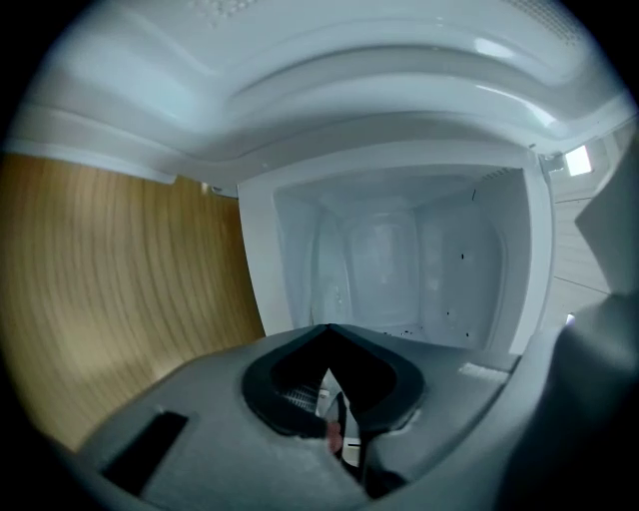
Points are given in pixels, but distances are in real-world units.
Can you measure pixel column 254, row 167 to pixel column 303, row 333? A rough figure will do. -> 4 inches.
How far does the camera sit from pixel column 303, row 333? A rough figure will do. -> 4 inches.
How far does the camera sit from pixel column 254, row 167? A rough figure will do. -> 3 inches.
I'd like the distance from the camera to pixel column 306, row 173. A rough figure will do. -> 3 inches.
